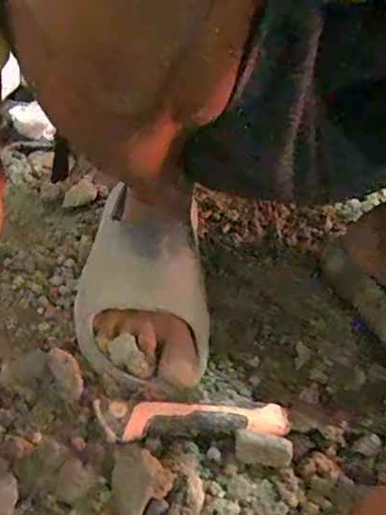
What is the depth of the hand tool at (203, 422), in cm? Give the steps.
Edge pixels: (96, 420), (290, 426)
Real size parallel to the image plane ~ 14.6 cm
Apparent size = sqrt((290 - 96)**2 + (426 - 420)**2) = 194 px
Focal length ~ 570 px
Distance = focal length * real size / apparent size = 570 * 14.6 / 194 = 42.9 cm
